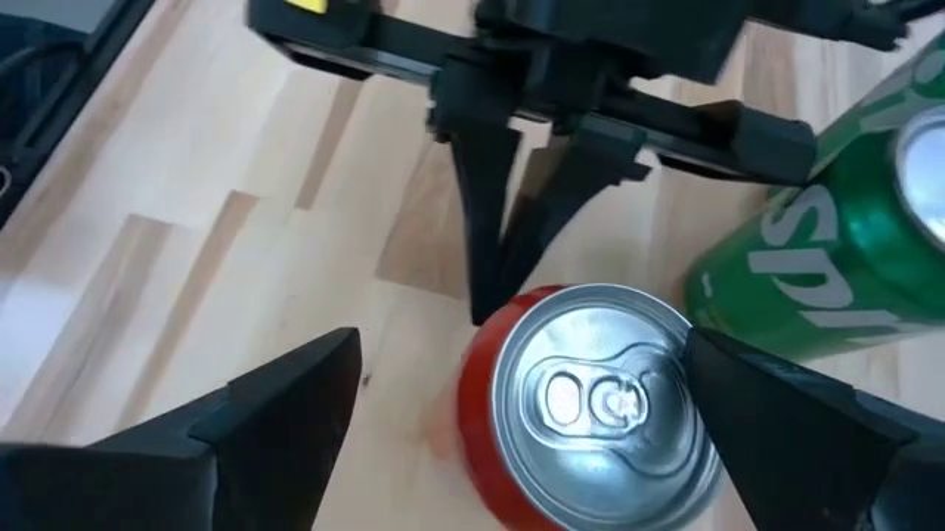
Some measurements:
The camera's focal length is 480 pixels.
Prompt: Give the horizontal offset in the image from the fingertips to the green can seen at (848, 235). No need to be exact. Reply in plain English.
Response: Roughly 10 centimeters to the right for the green can seen at (848, 235).

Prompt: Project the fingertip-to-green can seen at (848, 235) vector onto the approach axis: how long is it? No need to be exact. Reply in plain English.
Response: About 4 centimeters.

